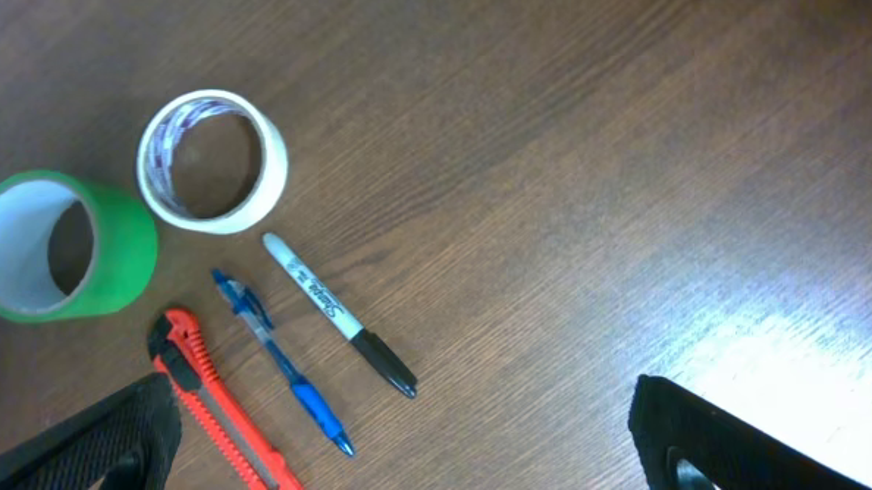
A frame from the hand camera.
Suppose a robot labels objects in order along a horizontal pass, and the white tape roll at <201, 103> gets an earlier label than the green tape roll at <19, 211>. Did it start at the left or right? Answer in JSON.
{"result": "right"}
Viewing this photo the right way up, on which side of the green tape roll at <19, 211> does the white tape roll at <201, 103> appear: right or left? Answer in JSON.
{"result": "right"}
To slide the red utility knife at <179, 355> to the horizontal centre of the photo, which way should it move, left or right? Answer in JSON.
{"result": "right"}
